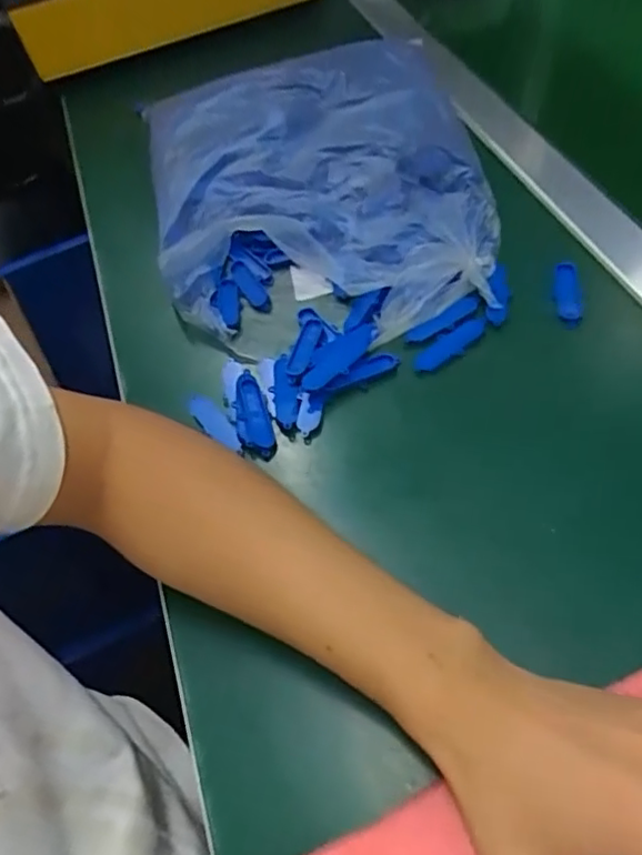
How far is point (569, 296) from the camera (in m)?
0.441
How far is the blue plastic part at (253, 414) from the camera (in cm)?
42.4
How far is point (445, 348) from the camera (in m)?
0.429
